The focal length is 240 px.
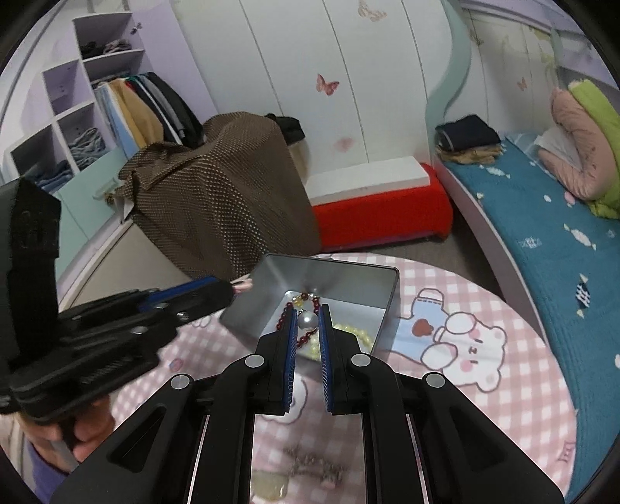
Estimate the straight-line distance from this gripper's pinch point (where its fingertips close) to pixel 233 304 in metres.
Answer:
0.117

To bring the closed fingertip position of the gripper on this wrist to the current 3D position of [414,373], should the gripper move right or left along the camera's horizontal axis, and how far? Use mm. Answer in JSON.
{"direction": "right", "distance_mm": 97}

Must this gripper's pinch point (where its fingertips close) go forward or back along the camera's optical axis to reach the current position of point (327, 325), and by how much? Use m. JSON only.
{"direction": "back", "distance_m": 0.028}

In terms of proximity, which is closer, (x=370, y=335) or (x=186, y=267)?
(x=370, y=335)

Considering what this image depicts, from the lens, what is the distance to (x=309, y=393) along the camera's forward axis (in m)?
0.200

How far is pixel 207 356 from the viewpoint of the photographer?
0.876ft

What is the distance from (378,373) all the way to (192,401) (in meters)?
0.062

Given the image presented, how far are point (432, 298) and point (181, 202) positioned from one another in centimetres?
75.3

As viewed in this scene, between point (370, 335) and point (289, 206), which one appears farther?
point (289, 206)

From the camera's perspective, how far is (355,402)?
6.6cm

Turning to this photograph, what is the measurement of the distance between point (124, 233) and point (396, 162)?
53.60 inches

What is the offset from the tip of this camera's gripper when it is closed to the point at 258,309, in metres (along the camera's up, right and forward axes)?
(-0.021, -0.053, 0.130)

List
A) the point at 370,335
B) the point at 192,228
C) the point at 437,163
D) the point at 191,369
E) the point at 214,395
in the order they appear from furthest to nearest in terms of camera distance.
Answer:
the point at 437,163 > the point at 192,228 > the point at 191,369 > the point at 370,335 > the point at 214,395

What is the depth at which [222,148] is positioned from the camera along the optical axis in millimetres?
649

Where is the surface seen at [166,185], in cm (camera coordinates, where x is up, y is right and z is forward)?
(24.0, -45.3, 66.7)

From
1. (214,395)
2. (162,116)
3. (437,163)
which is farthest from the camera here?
(437,163)

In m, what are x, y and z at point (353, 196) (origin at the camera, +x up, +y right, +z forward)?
(0.302, 0.235, 1.124)

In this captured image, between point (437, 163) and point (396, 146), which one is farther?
point (396, 146)

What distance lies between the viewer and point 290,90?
105.8cm

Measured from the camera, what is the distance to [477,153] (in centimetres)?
84.0

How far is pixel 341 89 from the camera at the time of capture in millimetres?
1025

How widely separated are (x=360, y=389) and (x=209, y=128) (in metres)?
1.332

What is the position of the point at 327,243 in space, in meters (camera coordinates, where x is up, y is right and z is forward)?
(0.079, 0.118, 1.272)

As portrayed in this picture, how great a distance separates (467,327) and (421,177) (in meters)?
1.013

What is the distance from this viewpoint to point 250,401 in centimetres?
6.5

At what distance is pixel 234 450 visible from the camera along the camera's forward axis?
4.2 centimetres

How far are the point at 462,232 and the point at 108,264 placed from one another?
1.694 meters
